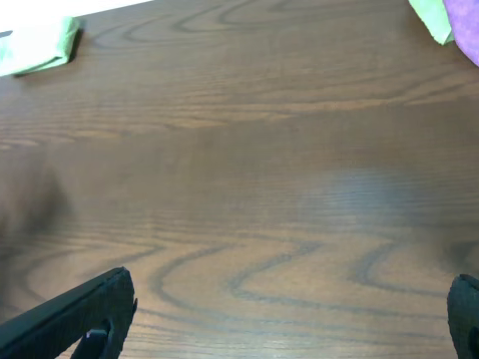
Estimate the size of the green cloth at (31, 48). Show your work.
Physical size ≈ 15.2 cm
Edge pixels: (0, 57), (73, 38)
Size in the image = sqrt((73 - 0)^2 + (57 - 38)^2) = 75 px
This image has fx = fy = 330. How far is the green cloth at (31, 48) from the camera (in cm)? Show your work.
Distance = focal length * physical size / size in the image = 330 * 15.2 / 75 = 66.9 cm
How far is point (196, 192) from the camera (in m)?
0.427
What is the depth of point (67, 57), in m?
0.630
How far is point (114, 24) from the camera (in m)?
0.662
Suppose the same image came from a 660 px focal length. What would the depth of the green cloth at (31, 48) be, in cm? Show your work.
Distance = focal length * physical size / size in the image = 660 * 15.2 / 75 = 133.8 cm
